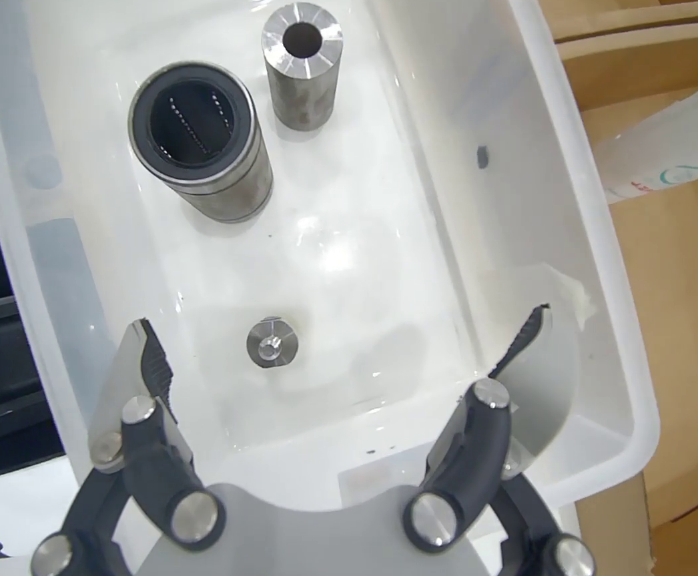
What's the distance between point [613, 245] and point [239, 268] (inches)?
7 inches
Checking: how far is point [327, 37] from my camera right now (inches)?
6 inches
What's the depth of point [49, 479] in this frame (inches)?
15 inches
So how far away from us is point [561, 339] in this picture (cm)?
9 centimeters
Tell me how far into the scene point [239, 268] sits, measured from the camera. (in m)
0.19 meters
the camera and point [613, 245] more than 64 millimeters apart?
yes
